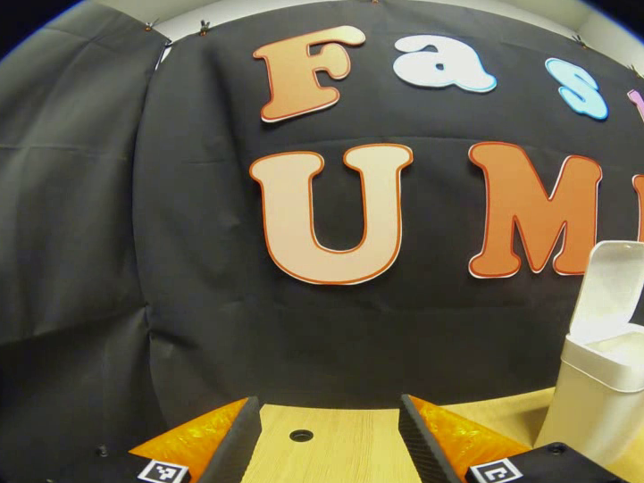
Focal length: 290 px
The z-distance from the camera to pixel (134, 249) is 22.6 inches.
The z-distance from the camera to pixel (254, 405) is 4.9 inches.
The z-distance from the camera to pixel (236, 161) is 26.2 inches.
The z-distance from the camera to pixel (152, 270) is 22.1 inches.
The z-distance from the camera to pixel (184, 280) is 23.1 inches.
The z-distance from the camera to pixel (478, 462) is 2.3 inches.
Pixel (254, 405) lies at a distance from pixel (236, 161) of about 25.8 inches.
